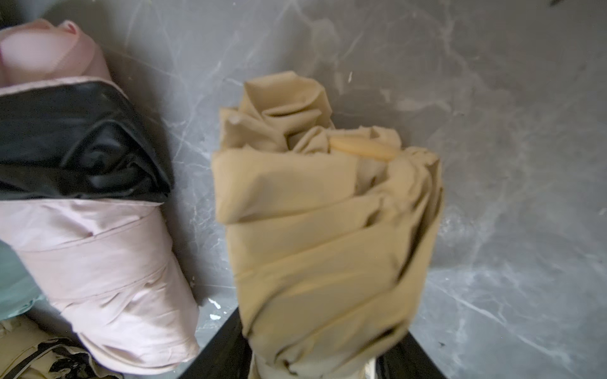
Query: Are the camera and the spot at pixel (294, 331) separated by more than 100 mm? Answer yes or no.
Result: no
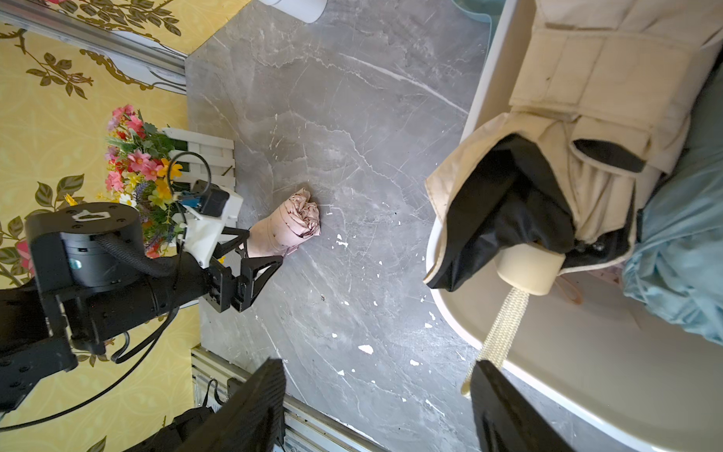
Query: Are the camera and the spot at pixel (328, 67) separated by more than 690 mm? Answer yes or no.
Result: no
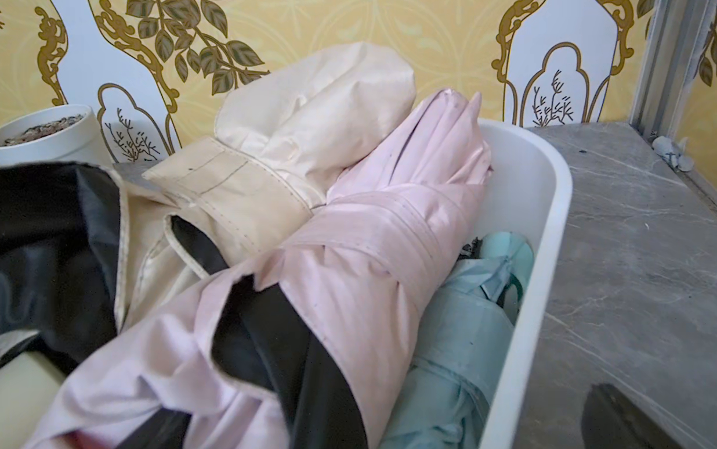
Query: Are the camera and the spot at pixel (115, 239) separated by more than 200 mm? Answer yes or no.
Result: no
